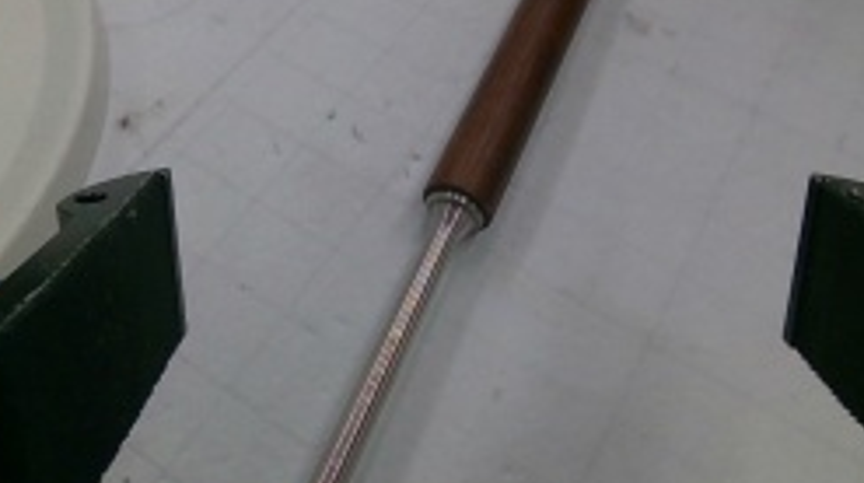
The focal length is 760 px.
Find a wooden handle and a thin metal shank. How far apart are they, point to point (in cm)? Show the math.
Wooden handle: at (484, 148), depth ≈ 17.8 cm
Thin metal shank: at (456, 218), depth ≈ 17.5 cm
Difference in the image plane ≈ 1.8 cm
Depth difference = 17.8 - 17.5 = 0.3 cm
Straight-line distance = √(difference in the image plane² + depth difference²) = √(1.8² + 0.3²) = 1.8 cm
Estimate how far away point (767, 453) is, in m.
0.158
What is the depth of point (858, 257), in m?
0.088
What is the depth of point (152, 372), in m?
0.091
